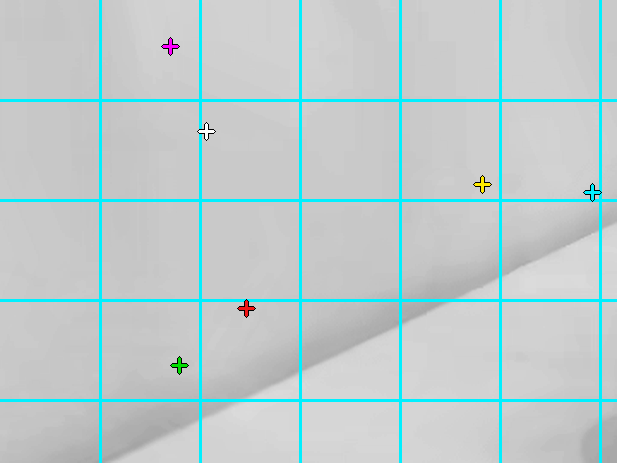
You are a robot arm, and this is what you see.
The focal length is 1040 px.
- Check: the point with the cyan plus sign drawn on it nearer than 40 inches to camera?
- yes
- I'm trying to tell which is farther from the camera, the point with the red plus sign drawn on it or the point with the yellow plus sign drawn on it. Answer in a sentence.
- In this photo, of the point with the red plus sign drawn on it and the point with the yellow plus sign drawn on it, the more distant one is the point with the yellow plus sign drawn on it.
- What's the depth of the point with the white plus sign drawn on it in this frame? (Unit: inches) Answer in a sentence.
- Relative to the camera, the point with the white plus sign drawn on it sits at a depth of 21.6 inches.
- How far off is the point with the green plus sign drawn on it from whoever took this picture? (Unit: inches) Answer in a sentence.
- The point with the green plus sign drawn on it lies at roughly 21.9 inches from the camera.
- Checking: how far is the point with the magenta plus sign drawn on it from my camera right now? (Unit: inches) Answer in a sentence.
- The z-distance from the camera to the point with the magenta plus sign drawn on it is 20.8 inches.
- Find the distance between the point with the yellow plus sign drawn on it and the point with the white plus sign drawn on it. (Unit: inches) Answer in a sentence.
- In the real scene, the point with the yellow plus sign drawn on it and the point with the white plus sign drawn on it are separated by 9.5 inches, point to point.
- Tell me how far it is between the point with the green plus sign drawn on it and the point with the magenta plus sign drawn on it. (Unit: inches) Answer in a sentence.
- The actual distance between the point with the green plus sign drawn on it and the point with the magenta plus sign drawn on it is close to 6.5 inches.
